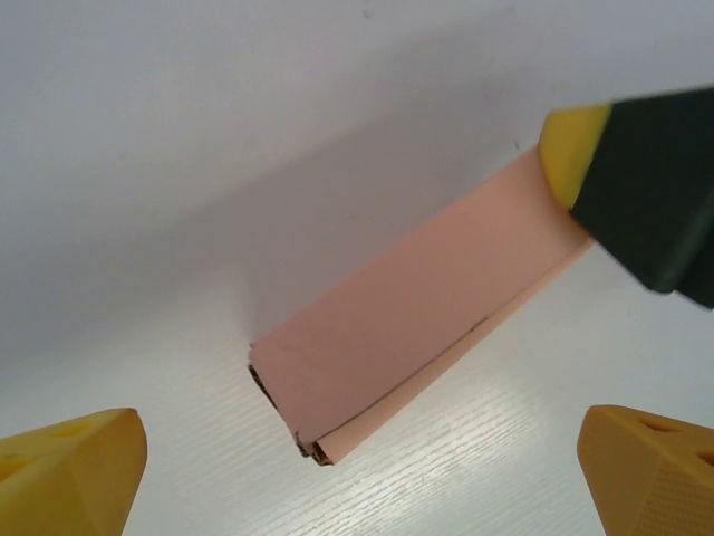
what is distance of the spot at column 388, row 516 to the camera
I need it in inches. 9.2
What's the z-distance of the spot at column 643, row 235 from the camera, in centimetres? 11.0
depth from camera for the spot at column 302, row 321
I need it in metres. 0.137
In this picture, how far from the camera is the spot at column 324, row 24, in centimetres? 26.6
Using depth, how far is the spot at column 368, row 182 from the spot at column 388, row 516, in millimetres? 186
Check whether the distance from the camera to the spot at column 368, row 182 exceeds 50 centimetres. no
